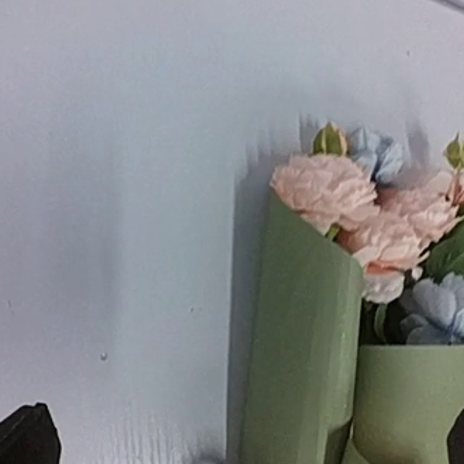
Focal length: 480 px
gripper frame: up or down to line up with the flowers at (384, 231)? Go down.
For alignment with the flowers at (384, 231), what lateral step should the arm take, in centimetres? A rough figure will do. Roughly 8 centimetres right.
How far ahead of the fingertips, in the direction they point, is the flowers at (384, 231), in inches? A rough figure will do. Around 8 inches forward.
